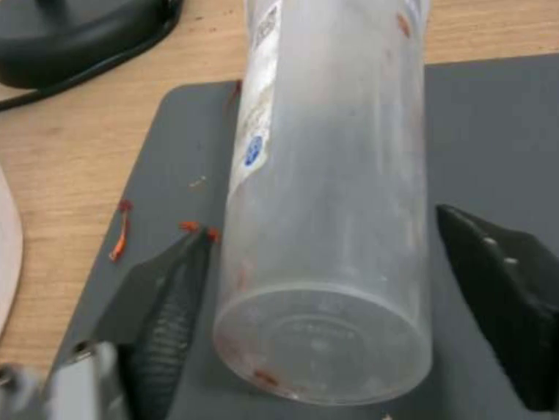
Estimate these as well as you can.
which of the frosted plastic cup located at (330, 183) and point (87, 287) does the camera see from farther away
Use a full sentence. Of the pair the frosted plastic cup located at (330, 183) and point (87, 287), the one farther out is point (87, 287).
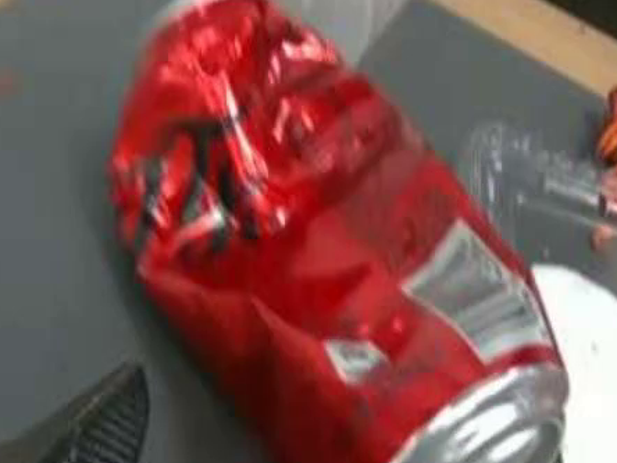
which of point (39, 415) and point (591, 7) does the camera see from farther away
Use a full sentence. Of the pair point (39, 415) and point (591, 7), the one farther out is point (591, 7).
